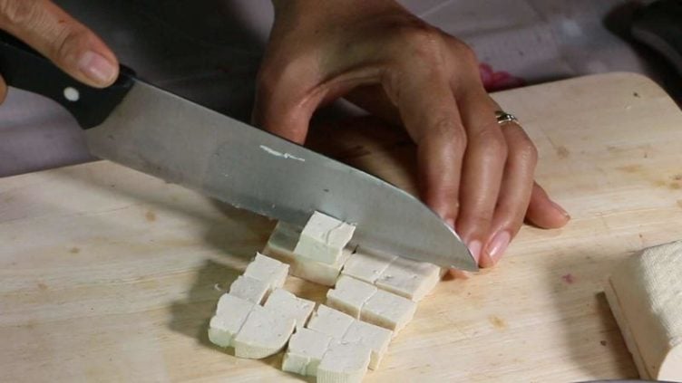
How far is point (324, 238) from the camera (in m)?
0.724
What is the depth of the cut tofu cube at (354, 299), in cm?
71.5
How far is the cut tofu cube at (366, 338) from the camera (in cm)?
69.9
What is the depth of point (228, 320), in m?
0.702
